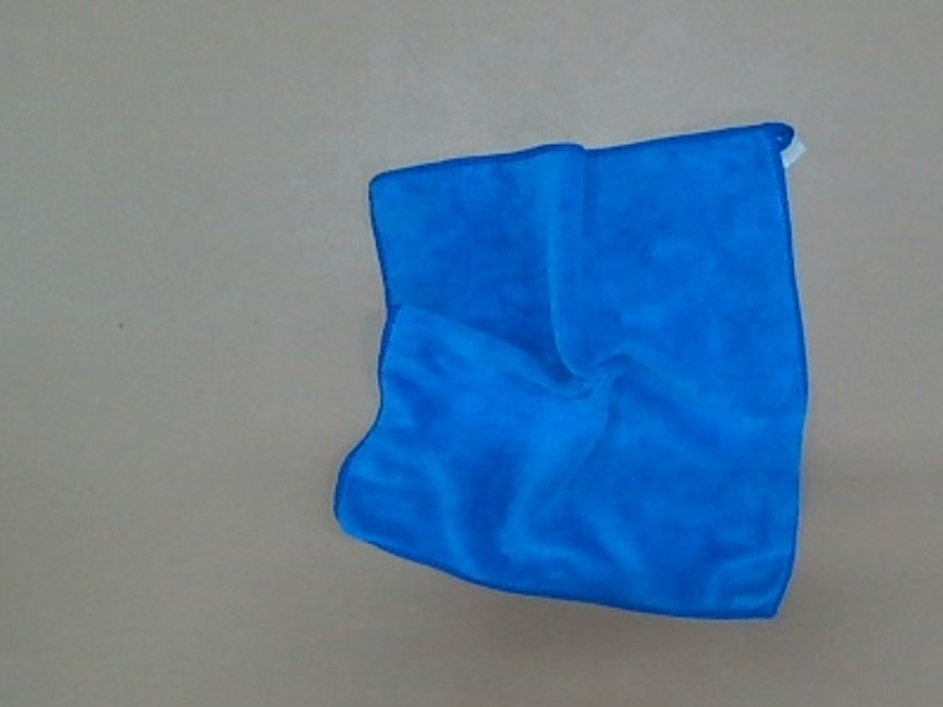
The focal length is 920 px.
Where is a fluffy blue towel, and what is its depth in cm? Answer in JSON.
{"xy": [587, 436], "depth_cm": 54.1}
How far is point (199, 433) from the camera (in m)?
0.55
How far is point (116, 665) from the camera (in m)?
0.57
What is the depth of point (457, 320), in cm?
53.8
